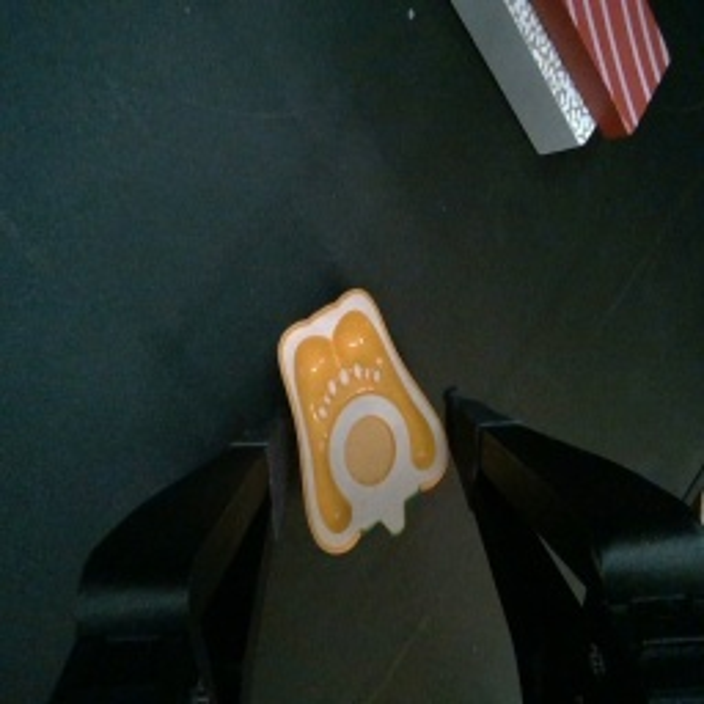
the point at (119,383) z distance from camera: 12.7 cm
viewer distance to the black table @ (166,221): 12.5 cm
the point at (199,449) camera depth: 13.6 cm
